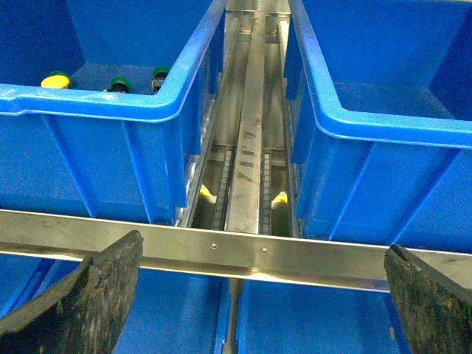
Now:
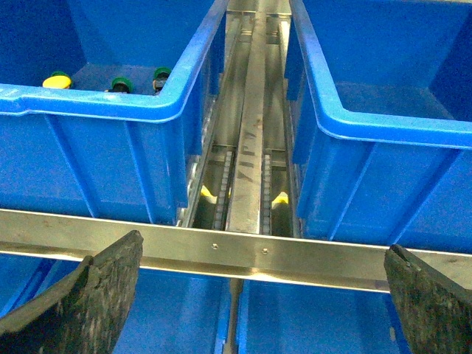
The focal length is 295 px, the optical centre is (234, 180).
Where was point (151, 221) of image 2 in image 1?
[150, 221]
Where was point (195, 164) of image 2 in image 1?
[193, 164]
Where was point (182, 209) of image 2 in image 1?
[181, 209]
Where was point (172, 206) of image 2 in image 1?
[171, 206]
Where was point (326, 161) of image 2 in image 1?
[325, 160]
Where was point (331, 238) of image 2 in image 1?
[330, 238]
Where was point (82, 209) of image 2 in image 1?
[80, 209]
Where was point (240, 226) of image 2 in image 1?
[239, 226]
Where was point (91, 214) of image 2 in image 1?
[90, 215]
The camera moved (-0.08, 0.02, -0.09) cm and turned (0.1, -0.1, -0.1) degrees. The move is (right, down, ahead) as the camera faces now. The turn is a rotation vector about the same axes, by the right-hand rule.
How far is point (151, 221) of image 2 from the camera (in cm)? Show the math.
Same point in image 1: (150, 221)
Lens distortion: small
With the camera's turn undone = (150, 221) rotated by (-0.1, 0.1, 0.1) degrees = (150, 221)
Parallax in x = 150 − 151 = -1 px, too small to triangulate
Depth ≈ 30.9 cm
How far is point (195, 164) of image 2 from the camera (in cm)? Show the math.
Same point in image 1: (193, 164)
Lens distortion: small
With the camera's turn undone = (193, 164) rotated by (-0.1, 0.1, 0.1) degrees = (194, 164)
Parallax in x = 194 − 195 = -1 px, too small to triangulate
Depth ≈ 37.8 cm
